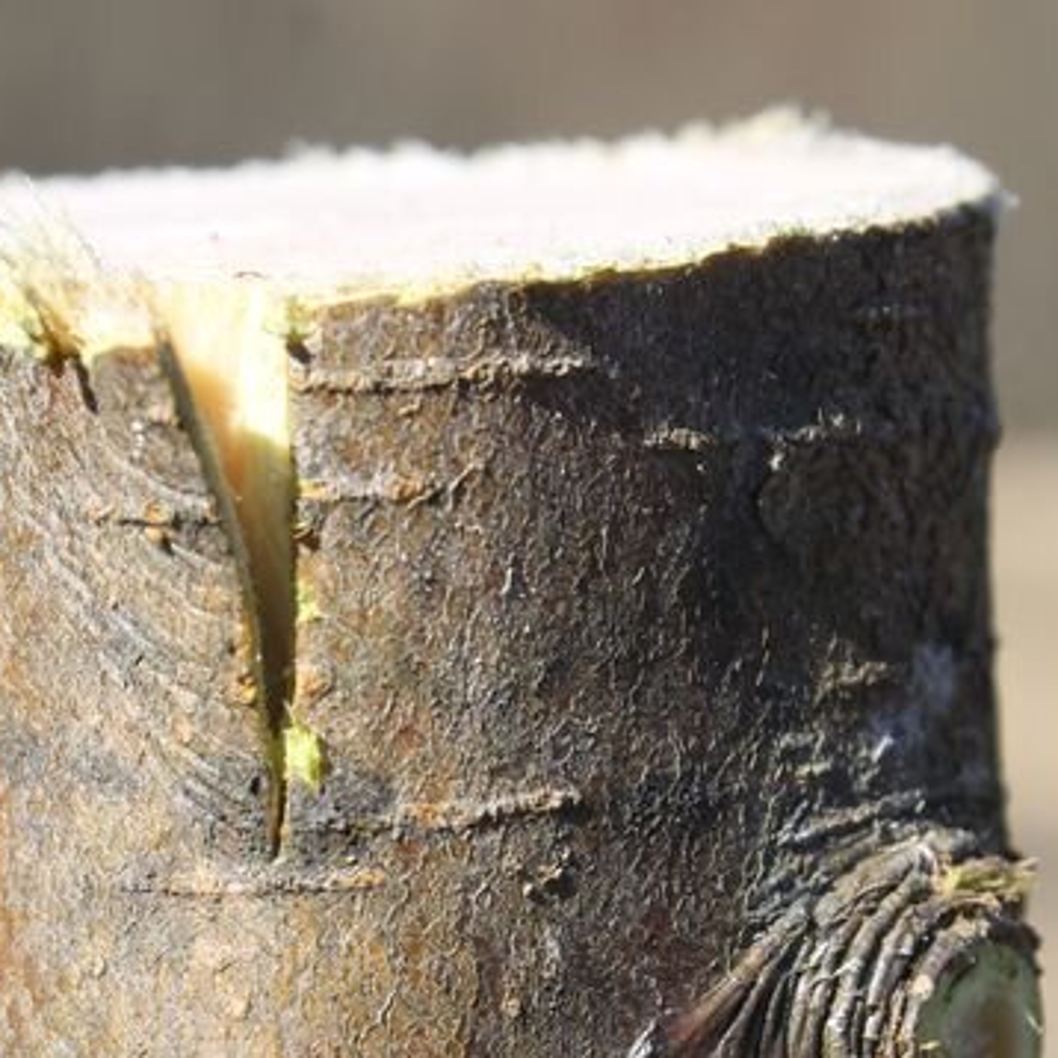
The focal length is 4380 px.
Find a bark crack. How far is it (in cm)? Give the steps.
Position in the image: (249, 489)
Edge pixels: (214, 288), (279, 849)
Size in the image = sqrt((279 - 214)^2 + (849 - 288)^2) = 565 px
True size ≈ 3.8 cm
Depth = focal length * true size / size in the image = 4380 * 3.8 / 565 = 29.5 cm
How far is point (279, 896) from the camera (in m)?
0.293
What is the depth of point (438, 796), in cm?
29.3
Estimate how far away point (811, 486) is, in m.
0.303
